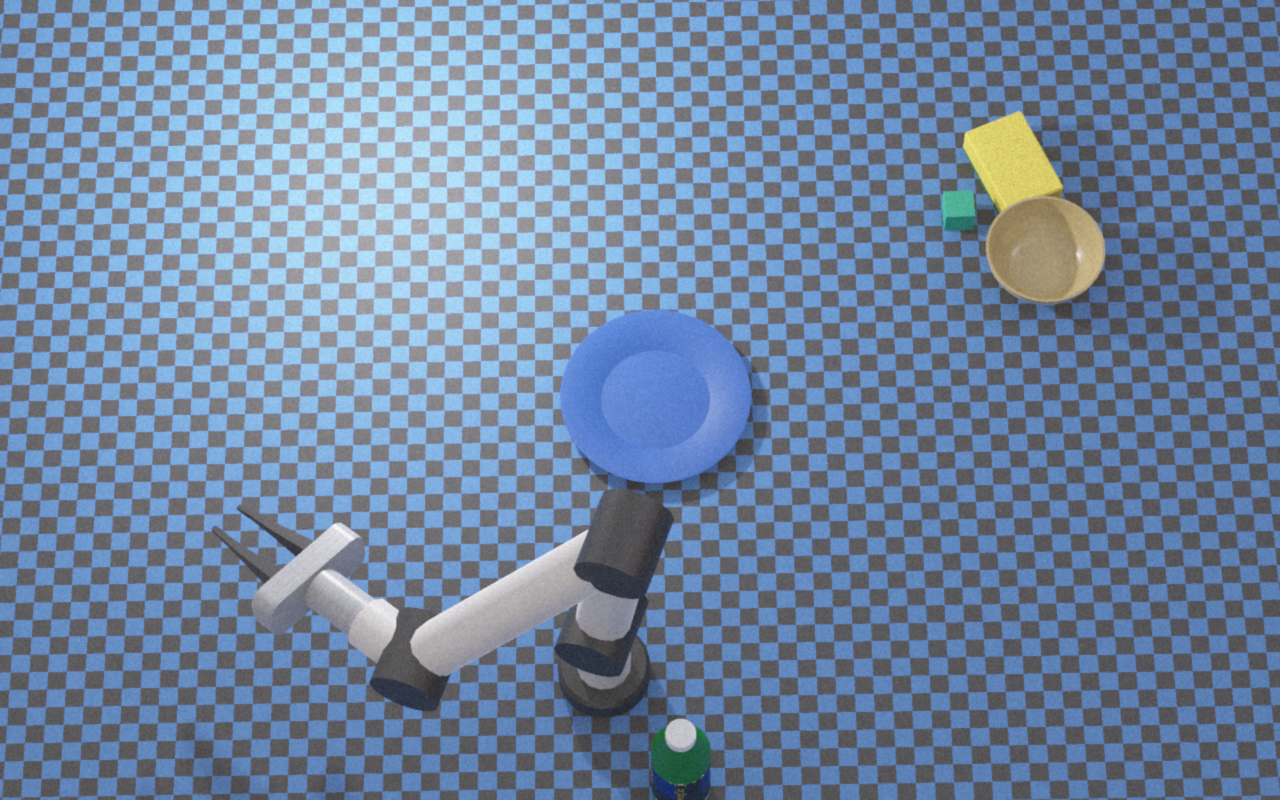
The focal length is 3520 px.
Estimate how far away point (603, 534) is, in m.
3.301
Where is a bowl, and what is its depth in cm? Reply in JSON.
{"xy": [1045, 250], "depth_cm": 387.9}
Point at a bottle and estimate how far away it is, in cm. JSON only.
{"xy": [680, 762], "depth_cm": 349.0}
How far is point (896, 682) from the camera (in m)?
3.671
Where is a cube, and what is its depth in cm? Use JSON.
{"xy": [958, 210], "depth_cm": 386.9}
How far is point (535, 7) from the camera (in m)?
4.024
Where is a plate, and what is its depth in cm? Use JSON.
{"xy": [655, 396], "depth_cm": 380.9}
